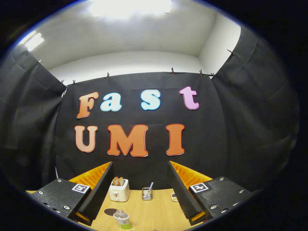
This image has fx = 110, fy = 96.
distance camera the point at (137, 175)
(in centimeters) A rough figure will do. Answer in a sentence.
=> From where the picture was taken, the point at (137, 175) is about 70 cm away.
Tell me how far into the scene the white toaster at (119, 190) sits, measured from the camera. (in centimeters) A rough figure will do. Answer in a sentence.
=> The white toaster at (119, 190) is at a depth of 48 cm.
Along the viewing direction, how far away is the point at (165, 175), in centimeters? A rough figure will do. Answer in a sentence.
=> From the lens, the point at (165, 175) is about 70 cm away.
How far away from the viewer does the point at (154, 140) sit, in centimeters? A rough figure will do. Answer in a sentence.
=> From the viewpoint of this photo, the point at (154, 140) is 80 cm away.
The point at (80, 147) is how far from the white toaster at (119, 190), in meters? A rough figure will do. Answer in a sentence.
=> The distance from the white toaster at (119, 190) to the point at (80, 147) is 0.59 m.
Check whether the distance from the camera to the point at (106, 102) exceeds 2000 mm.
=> No
